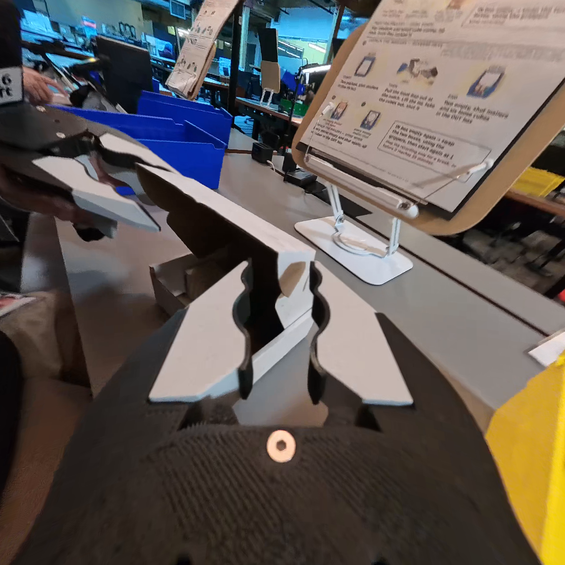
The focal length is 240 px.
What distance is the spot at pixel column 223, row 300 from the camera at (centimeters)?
Roughly 10 cm.
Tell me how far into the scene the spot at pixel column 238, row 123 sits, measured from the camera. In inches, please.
Roughly 170 in.
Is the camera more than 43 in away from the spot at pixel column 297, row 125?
Yep.
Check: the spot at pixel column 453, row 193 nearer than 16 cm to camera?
Nope.
